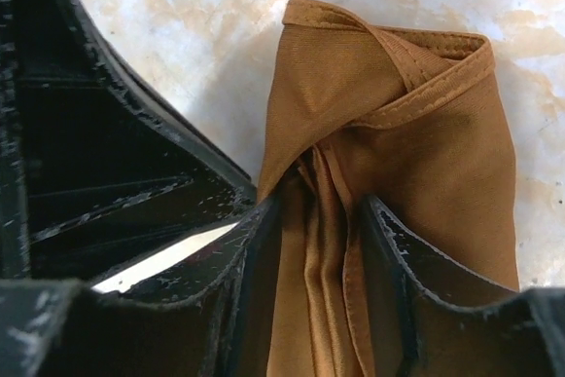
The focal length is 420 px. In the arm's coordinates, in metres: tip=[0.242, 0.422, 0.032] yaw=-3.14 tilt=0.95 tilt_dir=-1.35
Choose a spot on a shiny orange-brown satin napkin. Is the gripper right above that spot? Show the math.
Shiny orange-brown satin napkin: at (405, 133)
Where the gripper would land: (320, 204)
Offset right in the picture: about 0.031 m
Offset up in the picture: about 0.024 m
Picture right, in the arm's axes = (cos(yaw), sin(yaw)) = (cos(-3.14), sin(-3.14)) = (-1.000, -0.002)
Picture up, in the arm's axes = (-sin(yaw), cos(yaw)) = (0.002, -1.000)
Move = offset right * picture right + offset up * picture up = 0.031 * (-1.000, -0.002) + 0.024 * (0.002, -1.000) = (-0.031, -0.024) m
Target = tip + move = (0.242, 0.422) + (-0.031, -0.024) = (0.211, 0.398) m
Length of the move = sqrt((-0.031)^2 + (-0.024)^2) = 0.039 m
Lined up (within 0.02 m)? 0.039 >= 0.02, so no
